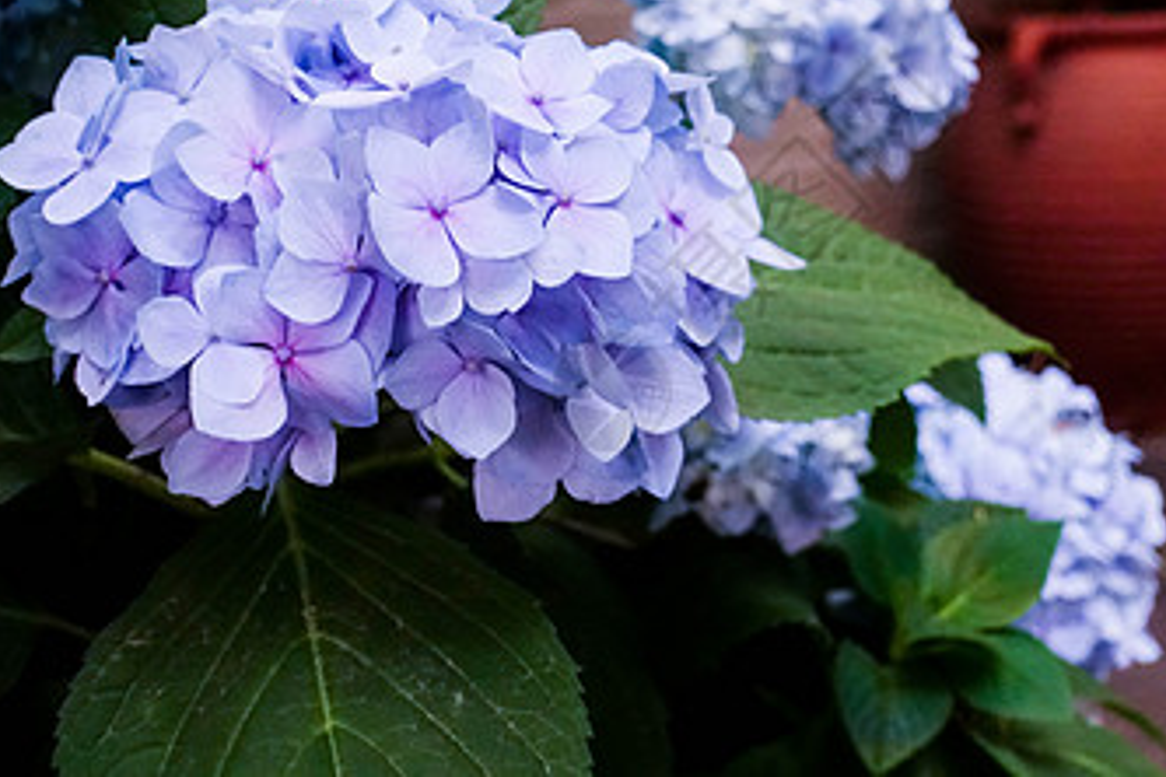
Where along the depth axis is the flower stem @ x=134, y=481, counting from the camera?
87.6 cm

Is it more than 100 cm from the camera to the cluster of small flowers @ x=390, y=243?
No

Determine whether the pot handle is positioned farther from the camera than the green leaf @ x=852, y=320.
Yes

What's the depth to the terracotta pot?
290.4 cm

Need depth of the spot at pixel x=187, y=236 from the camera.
77.9 cm

